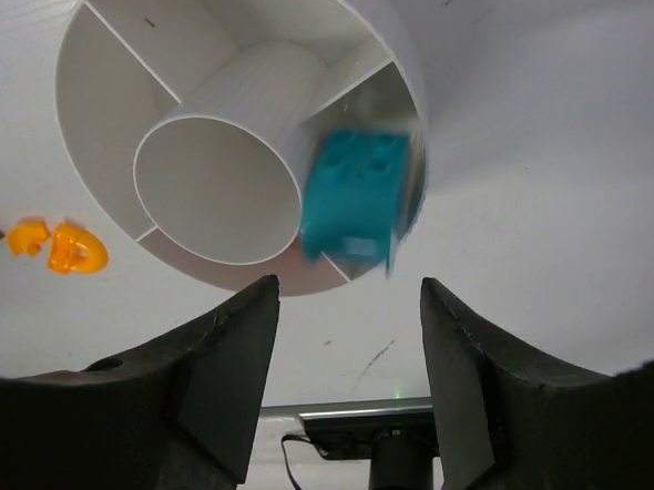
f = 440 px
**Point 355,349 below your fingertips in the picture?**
Yes.

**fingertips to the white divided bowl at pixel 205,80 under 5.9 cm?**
No.

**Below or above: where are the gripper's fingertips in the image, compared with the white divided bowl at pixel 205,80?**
Below.

